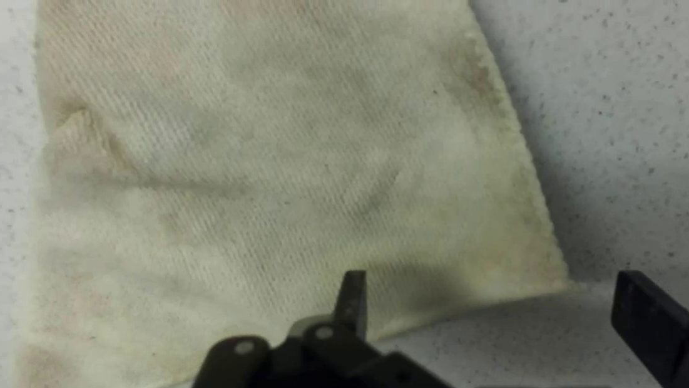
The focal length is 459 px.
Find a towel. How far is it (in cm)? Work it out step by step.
Position in the image: (279, 157)
Opposite edges: (27, 229), (504, 83)
Size in the image = √((504 - 27)² + (229 - 83)²) = 499 px
Physical size ≈ 20.1 cm
Depth = focal length · physical size / size in the image = 459 · 20.1 / 499 = 18.5 cm
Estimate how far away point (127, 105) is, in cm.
17.1
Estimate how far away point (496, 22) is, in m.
0.16
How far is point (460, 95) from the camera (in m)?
0.17
